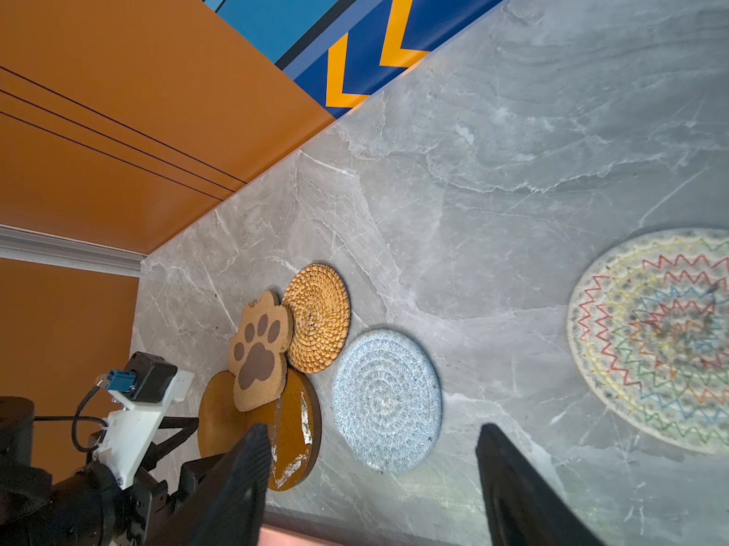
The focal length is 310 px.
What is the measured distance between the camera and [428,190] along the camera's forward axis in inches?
10.75

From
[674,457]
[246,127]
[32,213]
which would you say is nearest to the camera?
[674,457]

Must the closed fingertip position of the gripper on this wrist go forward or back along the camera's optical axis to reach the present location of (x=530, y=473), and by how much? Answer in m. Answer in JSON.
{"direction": "back", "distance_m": 0.025}

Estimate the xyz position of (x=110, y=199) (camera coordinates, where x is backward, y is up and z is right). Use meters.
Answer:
(-0.531, 0.117, -0.423)

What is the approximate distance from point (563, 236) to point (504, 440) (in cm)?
16.6

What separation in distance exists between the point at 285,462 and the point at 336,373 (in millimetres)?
99

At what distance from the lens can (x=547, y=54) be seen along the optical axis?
227 mm

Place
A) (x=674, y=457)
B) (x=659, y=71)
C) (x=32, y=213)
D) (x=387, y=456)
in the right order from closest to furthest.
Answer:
(x=674, y=457), (x=659, y=71), (x=387, y=456), (x=32, y=213)

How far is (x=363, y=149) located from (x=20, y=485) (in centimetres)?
35.3

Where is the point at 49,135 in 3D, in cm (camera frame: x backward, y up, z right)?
(-39.8, 16.2, -39.3)

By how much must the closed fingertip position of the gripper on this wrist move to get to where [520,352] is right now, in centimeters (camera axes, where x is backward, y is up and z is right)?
(-10.8, -0.2, 10.2)

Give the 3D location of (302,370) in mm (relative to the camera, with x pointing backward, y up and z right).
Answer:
(-326, -95, -64)

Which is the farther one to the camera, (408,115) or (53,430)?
(53,430)

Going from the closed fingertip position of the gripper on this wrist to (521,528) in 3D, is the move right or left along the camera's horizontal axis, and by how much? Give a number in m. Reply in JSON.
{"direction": "right", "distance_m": 0.032}

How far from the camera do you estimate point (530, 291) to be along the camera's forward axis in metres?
0.206

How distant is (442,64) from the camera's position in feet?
0.944

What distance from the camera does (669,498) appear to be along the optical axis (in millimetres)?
153

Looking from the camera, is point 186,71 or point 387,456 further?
point 186,71

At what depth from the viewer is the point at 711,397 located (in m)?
0.146

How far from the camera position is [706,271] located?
152 mm

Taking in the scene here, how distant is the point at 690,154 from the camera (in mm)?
167

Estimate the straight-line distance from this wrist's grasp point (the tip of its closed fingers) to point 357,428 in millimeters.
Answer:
194

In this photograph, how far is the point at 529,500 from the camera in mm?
64

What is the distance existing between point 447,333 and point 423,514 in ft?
0.410

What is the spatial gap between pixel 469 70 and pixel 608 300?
21.4cm

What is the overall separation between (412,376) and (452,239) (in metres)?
0.109

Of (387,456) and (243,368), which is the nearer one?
(387,456)
